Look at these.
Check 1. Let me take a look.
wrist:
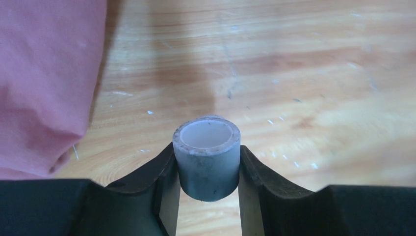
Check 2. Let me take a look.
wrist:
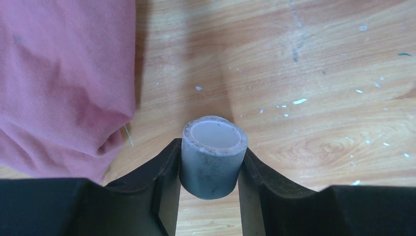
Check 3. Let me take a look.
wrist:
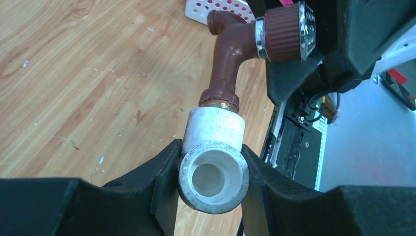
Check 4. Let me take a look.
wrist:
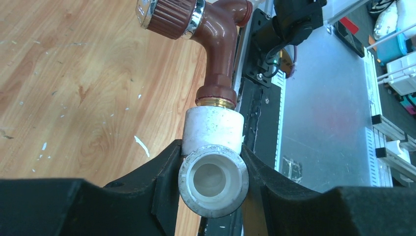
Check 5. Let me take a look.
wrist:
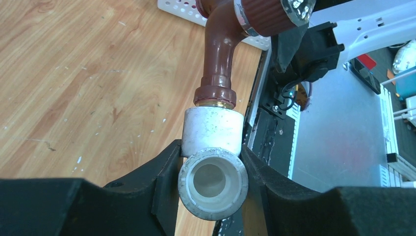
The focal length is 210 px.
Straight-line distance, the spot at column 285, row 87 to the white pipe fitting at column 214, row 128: 39.2 cm.
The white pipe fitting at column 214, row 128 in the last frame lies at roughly 11.5 cm from the camera.
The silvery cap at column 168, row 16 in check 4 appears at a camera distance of 12.3 cm.
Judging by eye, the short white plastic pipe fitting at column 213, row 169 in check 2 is 10.7 cm from the camera.
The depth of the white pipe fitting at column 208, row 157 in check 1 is 9.6 cm.
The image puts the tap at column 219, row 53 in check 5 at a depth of 13.5 cm.
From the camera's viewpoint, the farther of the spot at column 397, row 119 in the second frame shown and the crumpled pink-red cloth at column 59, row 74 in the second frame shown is the spot at column 397, row 119 in the second frame shown.
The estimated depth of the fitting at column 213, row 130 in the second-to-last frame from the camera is 11.6 cm.
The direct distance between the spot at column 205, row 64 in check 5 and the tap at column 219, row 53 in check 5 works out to 1.1 cm.
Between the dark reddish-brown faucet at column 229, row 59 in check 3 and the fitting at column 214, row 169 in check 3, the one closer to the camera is the fitting.
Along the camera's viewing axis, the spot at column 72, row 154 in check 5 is 25.9 cm out.
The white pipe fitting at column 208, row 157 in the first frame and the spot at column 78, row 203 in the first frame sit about 6.4 cm from each other.
